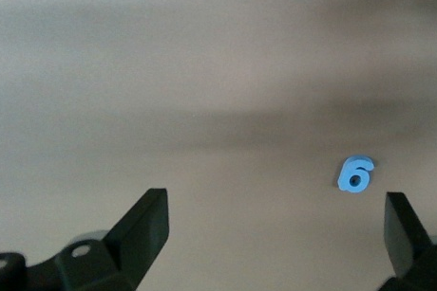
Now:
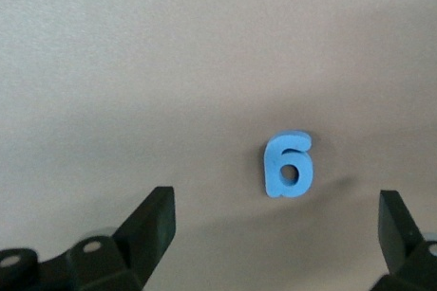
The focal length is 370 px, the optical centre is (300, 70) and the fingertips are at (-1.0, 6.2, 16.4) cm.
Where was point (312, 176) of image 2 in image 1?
[368, 183]
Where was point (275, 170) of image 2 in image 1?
[347, 177]
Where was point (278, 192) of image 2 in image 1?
[345, 188]
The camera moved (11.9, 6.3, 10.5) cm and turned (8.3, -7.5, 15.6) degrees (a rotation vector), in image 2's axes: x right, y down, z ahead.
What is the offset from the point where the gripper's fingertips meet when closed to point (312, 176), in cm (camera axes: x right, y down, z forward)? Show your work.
Same point in image 1: (368, 183)
Lens distortion: small
With the camera's turn undone = (368, 183) rotated by (-8.3, 7.5, -15.6) degrees = (463, 218)
Disparity in x = 463 - 312 = 151 px
Pixels from centre = 463 - 300 = 163 px
Depth = (focal length * move right - pixels from centre * move ahead) / disparity = (370 * 11.9 - 163 * 10.5) / 151 = (4403 - 1711.5) / 151 = 2691.5 / 151 = 17.8 cm
Right of the camera = (x - centre x) * depth / focal length = (312 - 300) * 17.8 / 370 = 0.6 cm
Down from the camera = (y - centre y) * depth / focal length = (176 - 70) * 17.8 / 370 = 5.1 cm
Offset = (right, down, depth) - fingertips = (0.6, 5.1, 17.8) - (-1.0, 6.2, 16.4) = (1.6, -1.1, 1.4) cm
Between the fingers? maybe
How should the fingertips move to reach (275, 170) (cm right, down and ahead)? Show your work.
Same point in image 1: (347, 177)
Lens distortion: small
With the camera's turn undone = (347, 177) rotated by (-8.3, 7.5, -15.6) degrees = (438, 217)
Disparity in x = 438 - 275 = 163 px
Pixels from centre = 438 - 300 = 138 px
Depth = (focal length * move right - pixels from centre * move ahead) / disparity = (370 * 11.9 - 138 * 10.5) / 163 = (4403 - 1449) / 163 = 2954 / 163 = 18.1 cm
Right of the camera = (x - centre x) * depth / focal length = (275 - 300) * 18.1 / 370 = -1.2 cm
Down from the camera = (y - centre y) * depth / focal length = (170 - 70) * 18.1 / 370 = 4.9 cm
Offset = (right, down, depth) - fingertips = (-1.2, 4.9, 18.1) - (-1.0, 6.2, 16.4) = (-0.2, -1.3, 1.7) cm
Between the fingers? no
